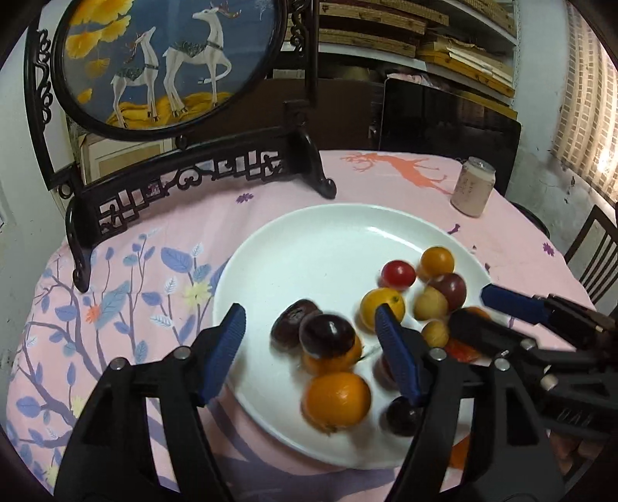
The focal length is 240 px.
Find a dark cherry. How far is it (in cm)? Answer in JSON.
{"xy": [327, 335], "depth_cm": 12.2}
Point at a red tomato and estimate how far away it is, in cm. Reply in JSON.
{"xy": [398, 274], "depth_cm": 19.9}
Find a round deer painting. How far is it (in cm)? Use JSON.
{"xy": [207, 61], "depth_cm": 20.5}
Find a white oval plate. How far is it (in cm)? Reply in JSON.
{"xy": [327, 255], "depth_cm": 24.4}
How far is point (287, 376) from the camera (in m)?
0.151
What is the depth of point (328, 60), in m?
0.838
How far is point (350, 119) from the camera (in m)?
0.942
